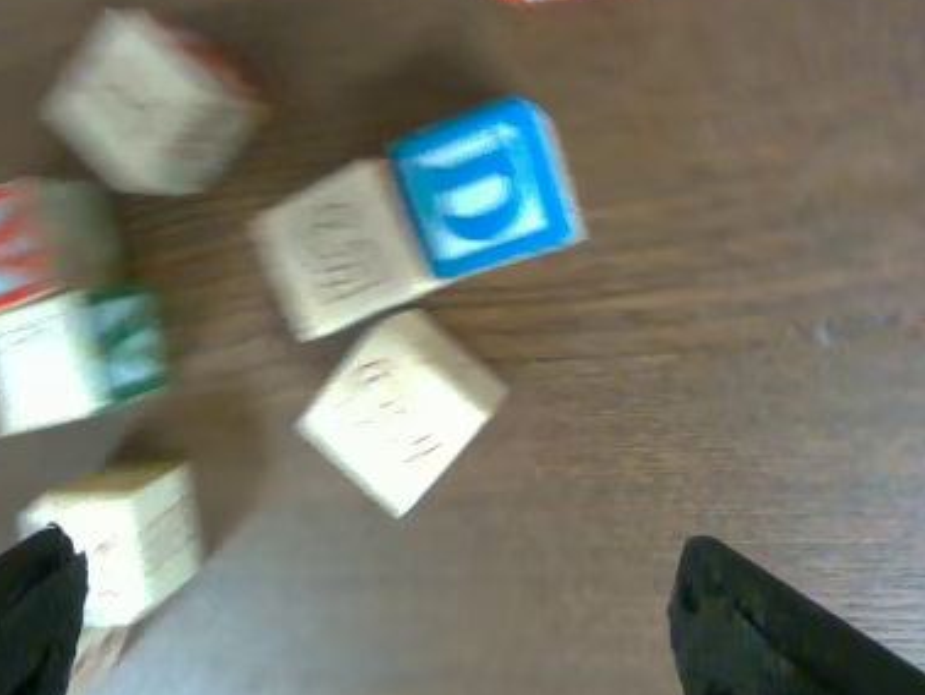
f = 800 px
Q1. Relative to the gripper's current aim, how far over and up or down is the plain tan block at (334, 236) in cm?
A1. Left by 0.9 centimeters / up by 1.0 centimeters

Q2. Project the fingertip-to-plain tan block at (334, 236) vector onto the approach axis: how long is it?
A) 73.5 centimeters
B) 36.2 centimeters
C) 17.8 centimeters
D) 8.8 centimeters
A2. D

